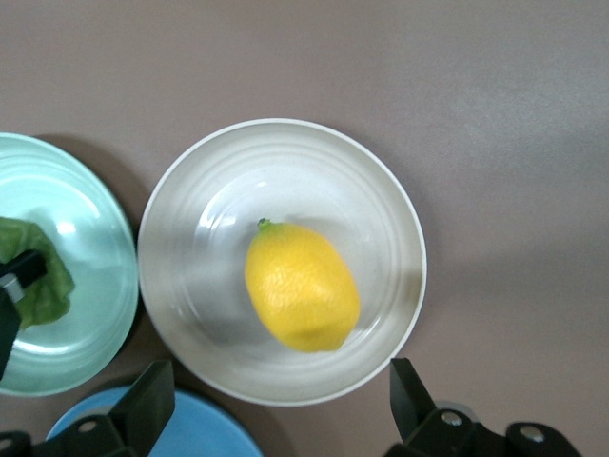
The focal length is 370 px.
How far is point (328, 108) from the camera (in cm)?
25.6
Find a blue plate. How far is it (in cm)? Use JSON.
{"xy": [195, 433], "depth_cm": 28.8}
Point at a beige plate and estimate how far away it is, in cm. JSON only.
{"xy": [189, 286], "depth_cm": 27.6}
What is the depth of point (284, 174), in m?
0.256
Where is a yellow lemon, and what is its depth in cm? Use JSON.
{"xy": [303, 286], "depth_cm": 20.8}
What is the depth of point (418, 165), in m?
0.254
